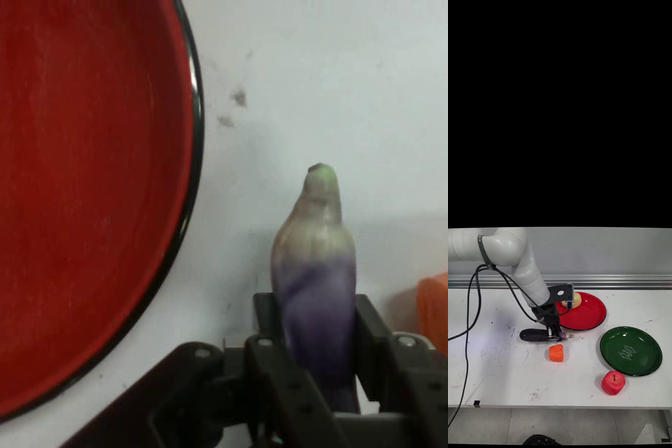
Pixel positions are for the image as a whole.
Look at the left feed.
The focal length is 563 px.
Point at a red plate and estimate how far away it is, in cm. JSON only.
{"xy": [33, 206], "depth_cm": 25.1}
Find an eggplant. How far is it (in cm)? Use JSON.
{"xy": [317, 289], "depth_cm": 15.5}
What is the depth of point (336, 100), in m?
0.243
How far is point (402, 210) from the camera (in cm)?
24.0
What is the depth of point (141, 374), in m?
0.250
